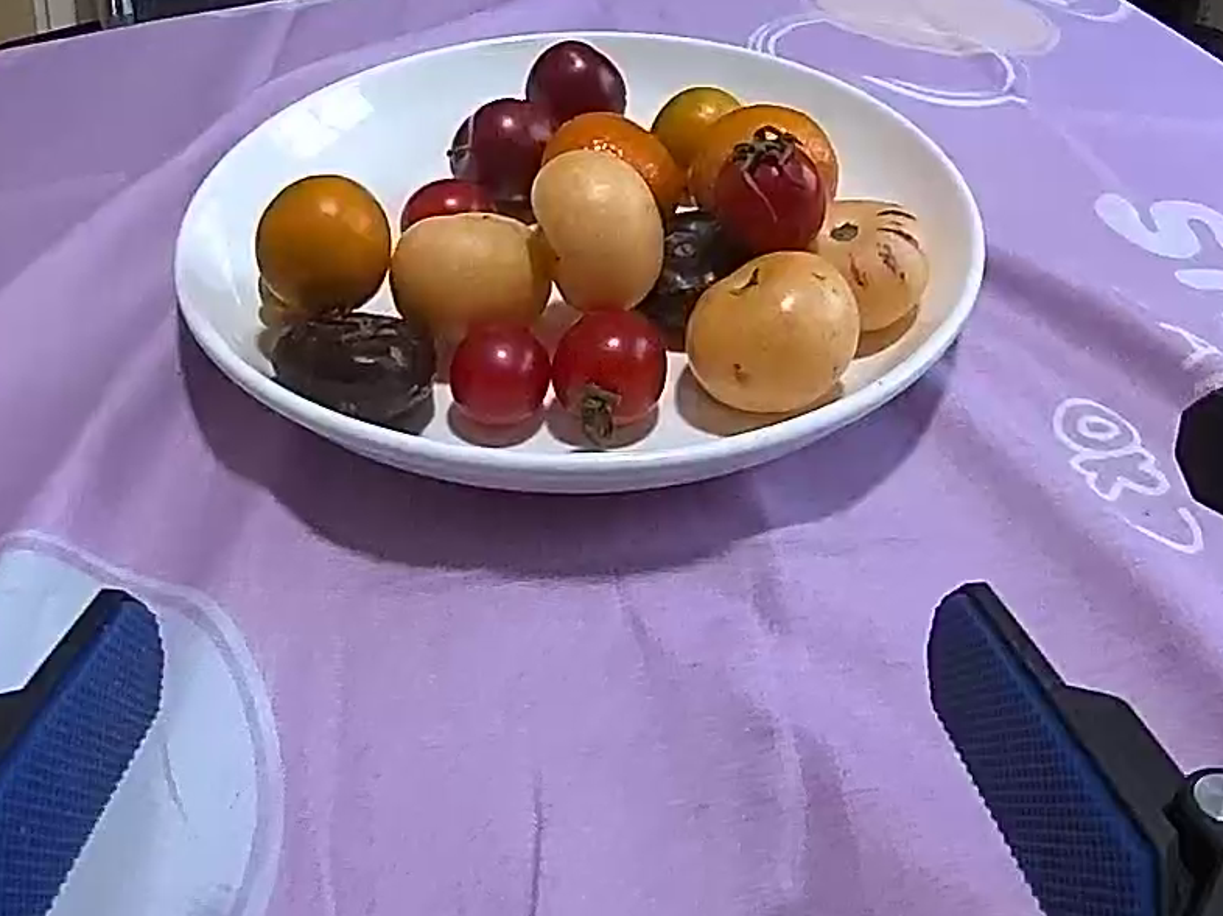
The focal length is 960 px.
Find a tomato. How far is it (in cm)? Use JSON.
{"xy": [607, 364], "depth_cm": 23.8}
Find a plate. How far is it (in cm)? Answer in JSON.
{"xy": [383, 125], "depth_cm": 37.3}
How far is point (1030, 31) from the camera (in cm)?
51.7
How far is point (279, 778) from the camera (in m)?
0.19
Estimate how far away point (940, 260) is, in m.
0.28
